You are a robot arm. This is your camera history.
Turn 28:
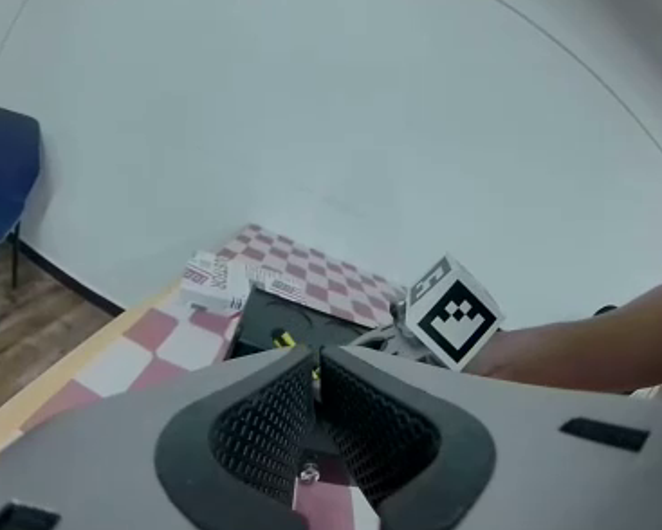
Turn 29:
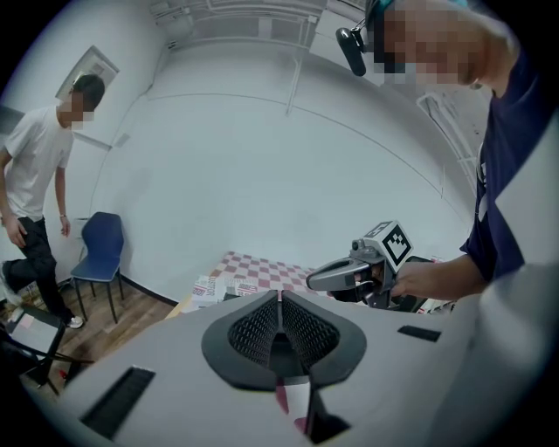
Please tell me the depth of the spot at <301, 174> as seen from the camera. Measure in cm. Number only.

103.0

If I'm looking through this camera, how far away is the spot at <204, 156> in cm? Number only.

92.9

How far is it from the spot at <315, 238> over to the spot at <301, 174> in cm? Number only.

55.5

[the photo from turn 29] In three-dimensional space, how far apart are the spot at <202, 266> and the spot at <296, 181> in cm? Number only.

108.1

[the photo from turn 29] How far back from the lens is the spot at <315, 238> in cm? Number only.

110.3

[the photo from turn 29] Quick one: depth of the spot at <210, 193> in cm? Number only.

96.8

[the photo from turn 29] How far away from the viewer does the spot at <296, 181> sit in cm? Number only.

103.1

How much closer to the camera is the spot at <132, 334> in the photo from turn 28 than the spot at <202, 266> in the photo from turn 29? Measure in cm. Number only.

69.2

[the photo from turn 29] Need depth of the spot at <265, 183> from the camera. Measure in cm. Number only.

100.8

